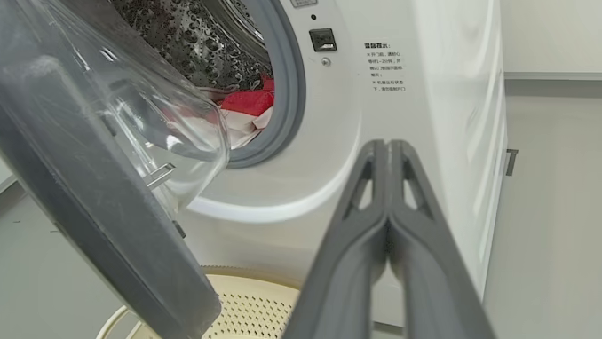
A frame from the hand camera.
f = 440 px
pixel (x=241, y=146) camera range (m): 0.525
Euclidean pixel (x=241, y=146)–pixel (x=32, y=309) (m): 0.676
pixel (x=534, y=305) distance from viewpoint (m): 0.578
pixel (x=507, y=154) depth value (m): 0.828
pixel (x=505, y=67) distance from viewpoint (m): 0.878
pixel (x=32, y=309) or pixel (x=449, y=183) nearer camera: pixel (x=449, y=183)
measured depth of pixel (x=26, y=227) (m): 1.198
